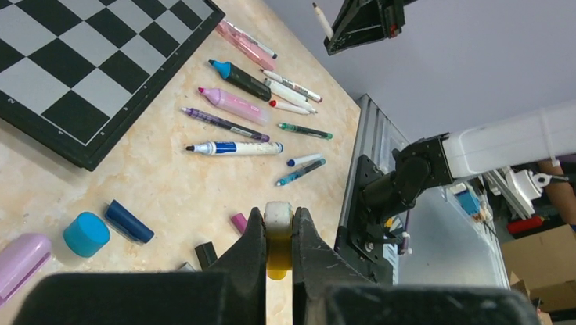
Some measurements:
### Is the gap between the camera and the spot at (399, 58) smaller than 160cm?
Yes.

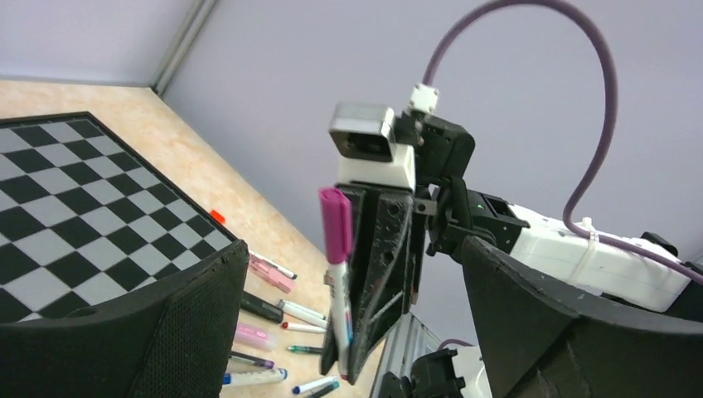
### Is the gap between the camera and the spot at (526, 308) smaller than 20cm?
Yes.

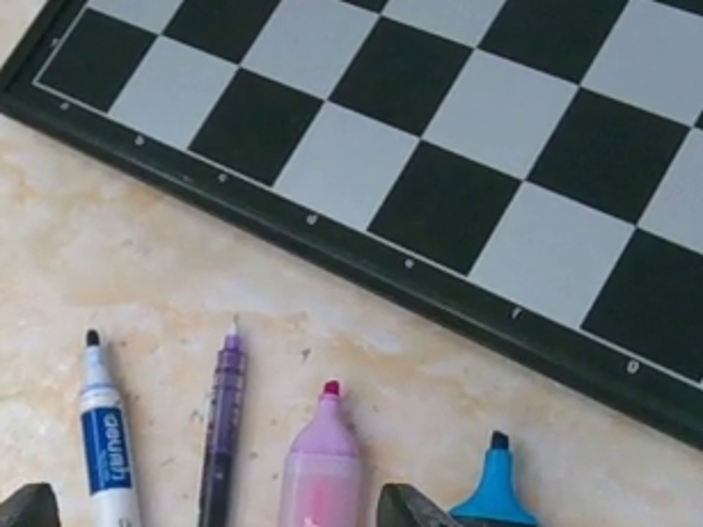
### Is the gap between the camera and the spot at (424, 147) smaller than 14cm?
No.

